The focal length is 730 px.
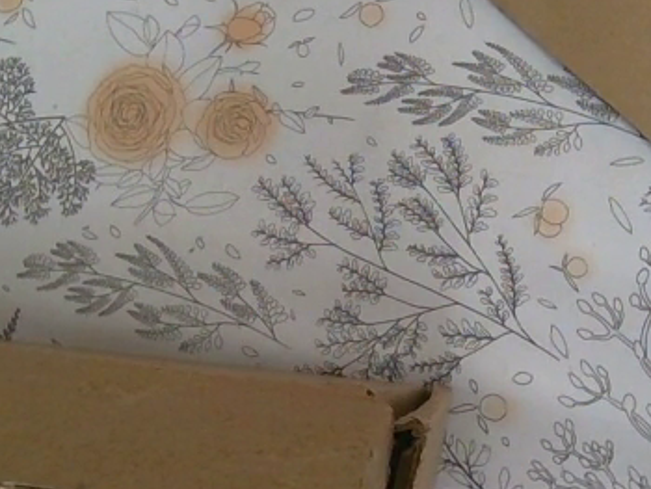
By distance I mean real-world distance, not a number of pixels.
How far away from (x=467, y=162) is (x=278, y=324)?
88 millimetres

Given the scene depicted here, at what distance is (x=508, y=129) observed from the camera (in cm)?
25.5

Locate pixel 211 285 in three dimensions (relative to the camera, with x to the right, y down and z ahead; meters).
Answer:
(-0.042, 0.015, 0.267)

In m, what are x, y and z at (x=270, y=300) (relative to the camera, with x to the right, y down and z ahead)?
(-0.020, 0.020, 0.262)

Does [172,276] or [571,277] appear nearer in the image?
[571,277]

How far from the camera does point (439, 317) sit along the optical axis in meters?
0.249

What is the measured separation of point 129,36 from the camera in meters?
0.291

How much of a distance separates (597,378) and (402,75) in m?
0.126

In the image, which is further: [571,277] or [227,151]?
[227,151]

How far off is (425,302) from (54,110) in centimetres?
16.5

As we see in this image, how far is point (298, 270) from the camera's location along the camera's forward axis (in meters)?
0.262

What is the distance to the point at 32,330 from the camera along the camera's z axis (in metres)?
0.279

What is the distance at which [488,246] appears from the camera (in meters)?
0.250

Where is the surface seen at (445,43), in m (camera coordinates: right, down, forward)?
(0.044, -0.073, 0.265)

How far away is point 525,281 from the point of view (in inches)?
9.66

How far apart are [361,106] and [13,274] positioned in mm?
148

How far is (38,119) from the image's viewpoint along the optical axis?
0.961 ft

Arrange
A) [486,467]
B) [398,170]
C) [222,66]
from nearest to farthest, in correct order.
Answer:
[486,467] < [398,170] < [222,66]

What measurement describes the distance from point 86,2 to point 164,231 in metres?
0.102

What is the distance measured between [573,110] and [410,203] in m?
0.065

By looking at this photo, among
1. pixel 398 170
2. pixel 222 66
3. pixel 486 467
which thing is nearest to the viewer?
pixel 486 467

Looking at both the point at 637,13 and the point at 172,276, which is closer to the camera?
the point at 637,13

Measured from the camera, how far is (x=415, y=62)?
26.6cm
